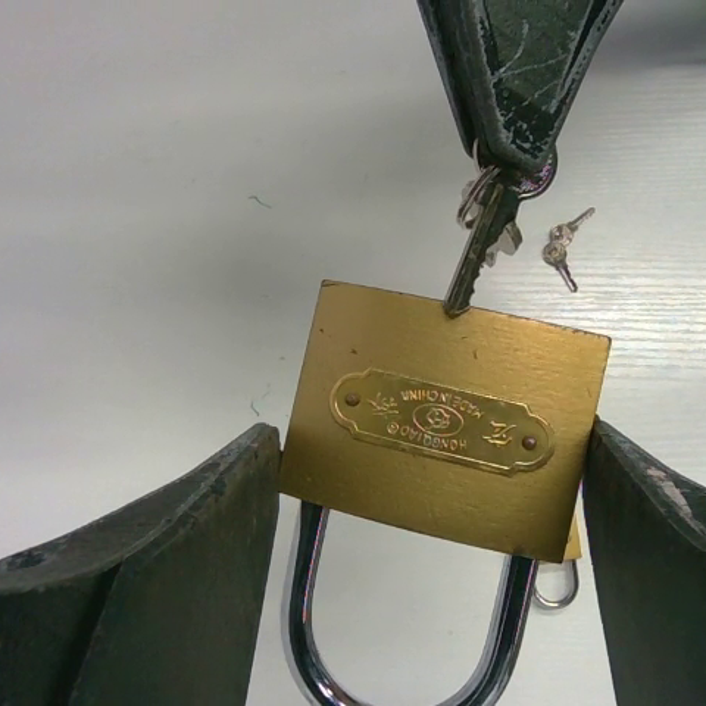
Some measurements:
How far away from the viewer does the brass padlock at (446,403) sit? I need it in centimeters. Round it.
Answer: 13 cm.
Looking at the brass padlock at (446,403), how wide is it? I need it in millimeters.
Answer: 63 mm.
